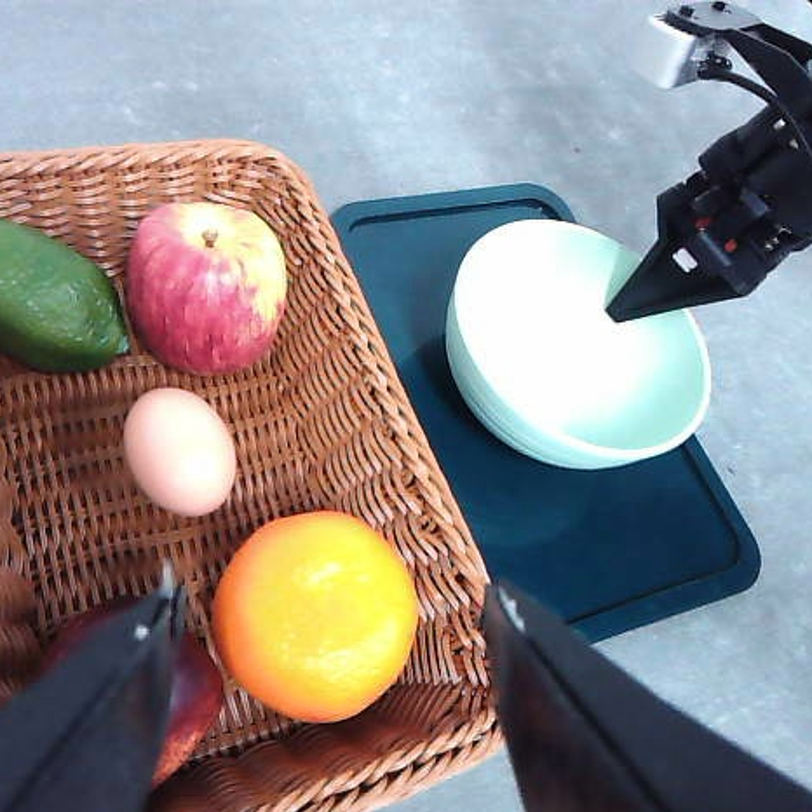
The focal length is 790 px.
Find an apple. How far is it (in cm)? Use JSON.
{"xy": [204, 277], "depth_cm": 32.5}
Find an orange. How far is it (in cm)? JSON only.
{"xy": [312, 619], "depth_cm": 27.9}
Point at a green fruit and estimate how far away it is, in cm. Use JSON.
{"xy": [14, 286], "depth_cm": 32.3}
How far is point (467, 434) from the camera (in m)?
0.416
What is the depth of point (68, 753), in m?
0.082
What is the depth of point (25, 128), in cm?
44.4
